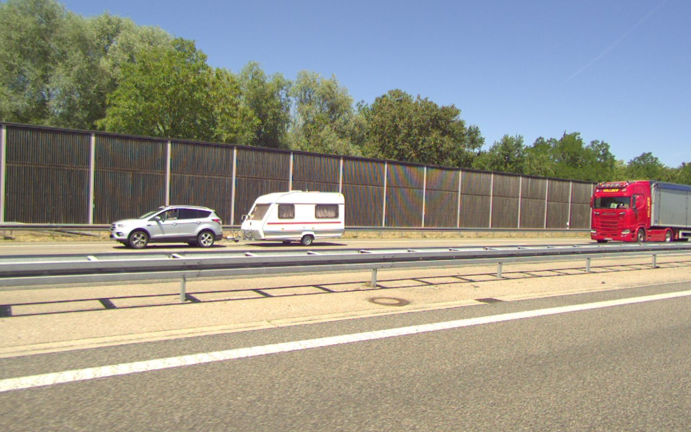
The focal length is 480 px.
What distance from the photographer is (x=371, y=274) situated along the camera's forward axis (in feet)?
35.5

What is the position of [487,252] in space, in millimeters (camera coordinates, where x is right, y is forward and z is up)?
(3282, 11555, -826)

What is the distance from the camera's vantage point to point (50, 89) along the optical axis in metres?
33.0

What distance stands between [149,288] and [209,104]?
23731mm

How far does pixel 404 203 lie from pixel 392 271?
1029 inches

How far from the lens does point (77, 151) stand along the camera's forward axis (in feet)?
78.0

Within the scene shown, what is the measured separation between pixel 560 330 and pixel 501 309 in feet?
4.33

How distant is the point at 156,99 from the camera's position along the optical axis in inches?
1018

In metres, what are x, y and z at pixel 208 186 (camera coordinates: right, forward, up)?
(-8.16, 28.04, 1.73)

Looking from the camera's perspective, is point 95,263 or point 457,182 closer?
point 95,263

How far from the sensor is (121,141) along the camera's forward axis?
2504cm

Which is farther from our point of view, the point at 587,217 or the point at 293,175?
the point at 587,217

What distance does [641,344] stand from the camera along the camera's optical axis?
236 inches

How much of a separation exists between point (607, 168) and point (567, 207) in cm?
2069

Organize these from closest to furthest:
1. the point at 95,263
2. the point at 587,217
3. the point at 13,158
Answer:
the point at 95,263 < the point at 13,158 < the point at 587,217

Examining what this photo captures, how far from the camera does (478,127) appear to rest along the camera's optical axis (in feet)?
179

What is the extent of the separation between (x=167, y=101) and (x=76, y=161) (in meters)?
7.09

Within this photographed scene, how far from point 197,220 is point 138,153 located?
9.09 m

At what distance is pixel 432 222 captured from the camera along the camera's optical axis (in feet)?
118

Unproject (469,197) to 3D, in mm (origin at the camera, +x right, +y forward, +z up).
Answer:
(10404, 41724, 1488)

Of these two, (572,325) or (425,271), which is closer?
(572,325)

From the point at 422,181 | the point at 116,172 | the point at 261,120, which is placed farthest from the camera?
the point at 261,120

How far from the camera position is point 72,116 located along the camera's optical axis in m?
33.1
